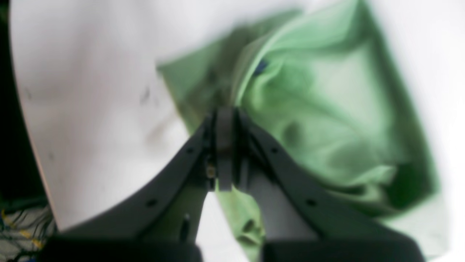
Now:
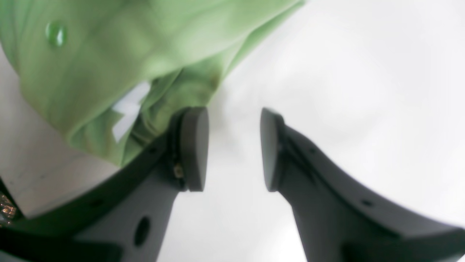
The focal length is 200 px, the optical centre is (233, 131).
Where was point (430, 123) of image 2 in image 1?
out of view
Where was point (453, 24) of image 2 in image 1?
out of view
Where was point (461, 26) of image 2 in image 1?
out of view
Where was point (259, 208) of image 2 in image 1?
out of view
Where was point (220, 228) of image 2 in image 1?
out of view
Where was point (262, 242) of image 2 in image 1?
out of view
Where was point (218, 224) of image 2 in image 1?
out of view
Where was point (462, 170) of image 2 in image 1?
out of view
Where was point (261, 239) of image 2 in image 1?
out of view
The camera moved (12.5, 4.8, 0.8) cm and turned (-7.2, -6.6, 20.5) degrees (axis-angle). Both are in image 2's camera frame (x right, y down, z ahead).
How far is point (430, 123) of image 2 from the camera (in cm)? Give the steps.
In image 1: out of view, so can't triangulate
Estimated depth ≈ 17.9 cm
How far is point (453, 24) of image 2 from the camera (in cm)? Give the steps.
In image 1: out of view, so can't triangulate
Estimated depth ≈ 17.0 cm
